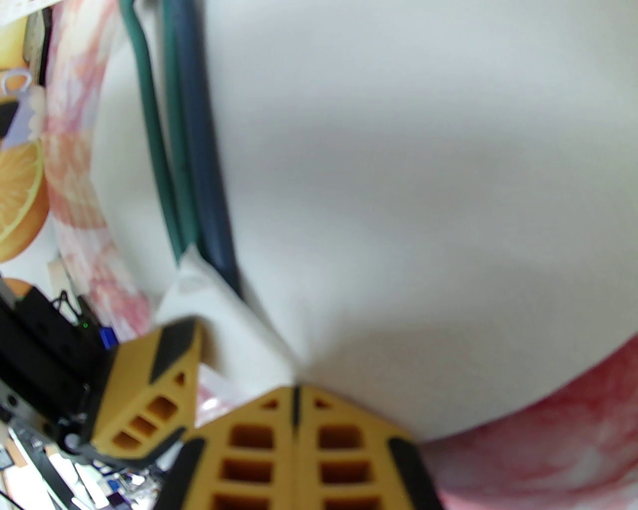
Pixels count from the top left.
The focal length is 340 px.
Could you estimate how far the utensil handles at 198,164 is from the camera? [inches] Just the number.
3.3

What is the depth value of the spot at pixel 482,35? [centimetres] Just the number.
3.7

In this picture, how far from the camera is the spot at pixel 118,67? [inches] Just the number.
4.7

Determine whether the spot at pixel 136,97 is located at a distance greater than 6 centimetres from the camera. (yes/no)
yes

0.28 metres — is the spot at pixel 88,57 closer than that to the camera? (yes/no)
yes

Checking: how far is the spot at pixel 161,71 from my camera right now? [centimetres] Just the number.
9.1

